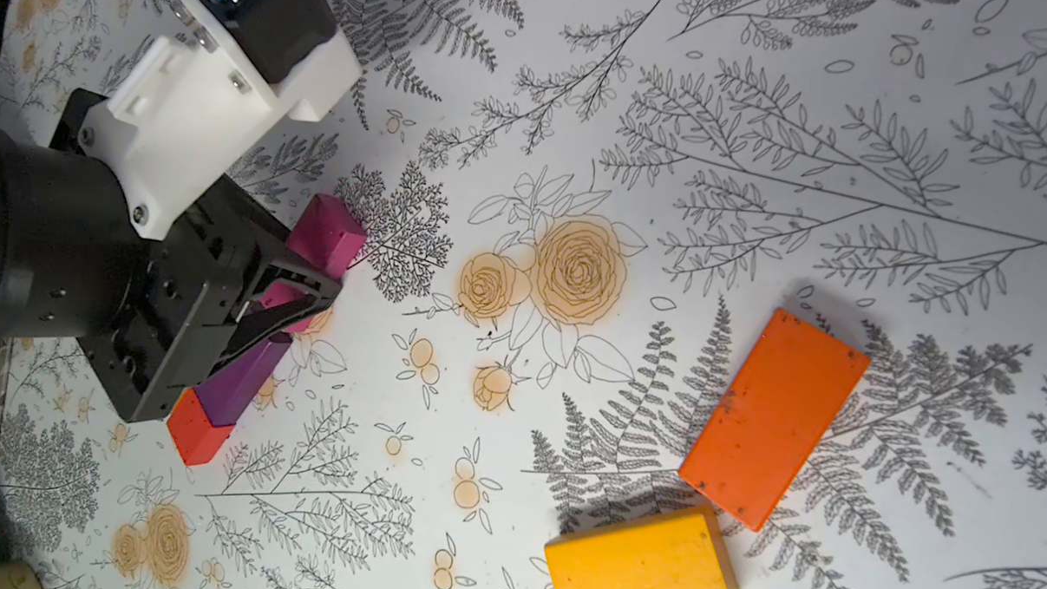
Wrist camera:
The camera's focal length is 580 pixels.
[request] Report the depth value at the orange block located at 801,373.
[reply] Looks like 0.178 m.
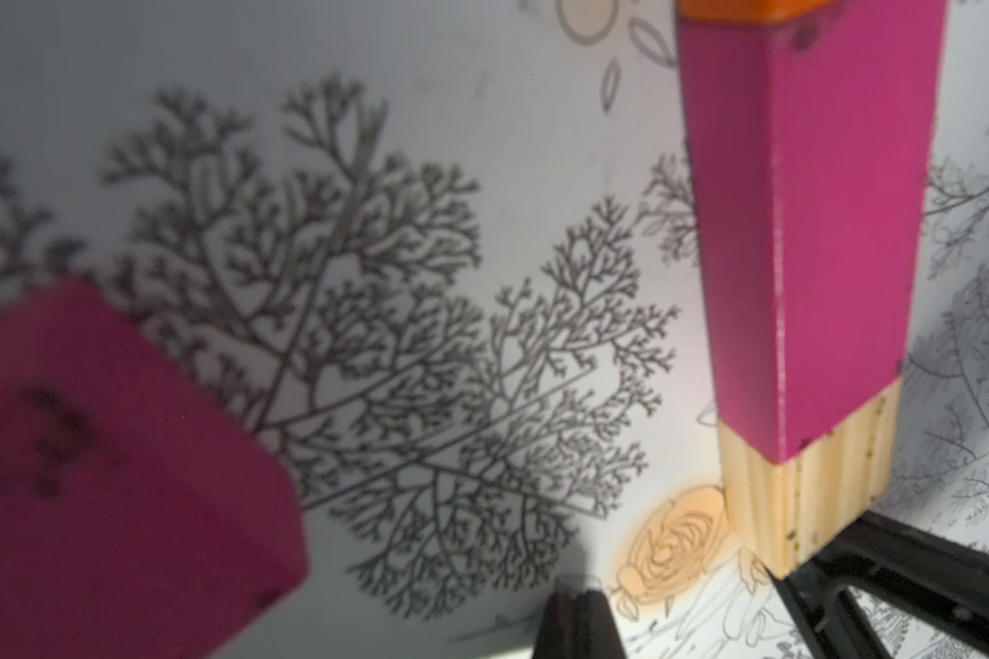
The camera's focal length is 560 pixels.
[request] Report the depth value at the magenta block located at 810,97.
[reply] Looks like 0.058 m.
